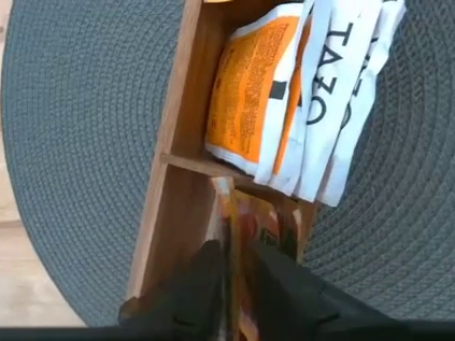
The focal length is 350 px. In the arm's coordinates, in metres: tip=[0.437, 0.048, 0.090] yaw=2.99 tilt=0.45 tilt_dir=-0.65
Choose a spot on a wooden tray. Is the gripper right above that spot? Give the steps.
Wooden tray: at (180, 195)
Going straight down, the gripper lands at: (291, 206)
Error right in the picture ~ -0.051 m
Error up in the picture ~ 0.007 m
Picture right, in the arm's axes = (cos(yaw), sin(yaw)) = (cos(2.99), sin(2.99)) = (-0.989, 0.151)
Picture up, in the arm's axes = (-sin(yaw), cos(yaw)) = (-0.151, -0.989)
Move = error right * picture right + error up * picture up = -0.051 * (-0.989, 0.151) + 0.007 * (-0.151, -0.989) = (0.049, -0.015) m
Goal = tip + move = (0.437, 0.048) + (0.049, -0.015) = (0.486, 0.033) m
Distance to move = sqrt(0.049**2 + (-0.015)**2) = 0.051 m
Lined up (within 0.02 m)? 0.051 >= 0.02, so no
